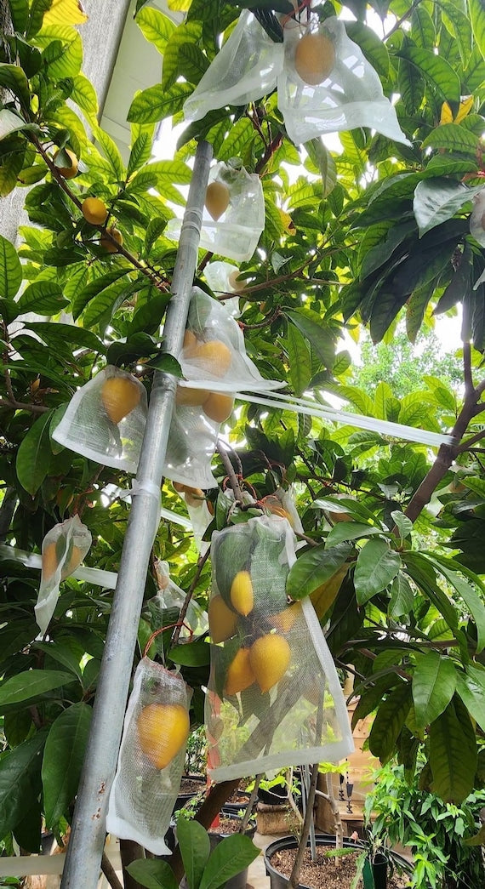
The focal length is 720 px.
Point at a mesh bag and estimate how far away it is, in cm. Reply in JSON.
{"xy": [266, 662], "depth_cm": 81.2}
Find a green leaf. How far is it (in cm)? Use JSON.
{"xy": [64, 761], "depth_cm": 80.0}
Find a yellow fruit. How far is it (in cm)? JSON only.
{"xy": [162, 732], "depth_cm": 79.6}
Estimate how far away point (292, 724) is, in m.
0.800
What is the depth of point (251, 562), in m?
0.886
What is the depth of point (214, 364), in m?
0.945
